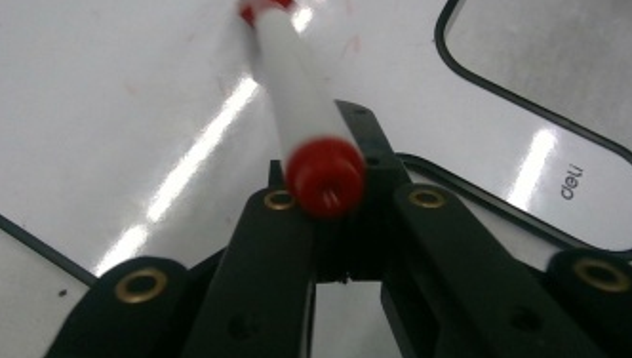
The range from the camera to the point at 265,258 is 6.4cm.
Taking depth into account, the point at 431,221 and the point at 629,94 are 13.0cm apart.
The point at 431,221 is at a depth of 7.3cm.
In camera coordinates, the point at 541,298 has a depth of 5.6cm.
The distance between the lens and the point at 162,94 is 13.8cm.
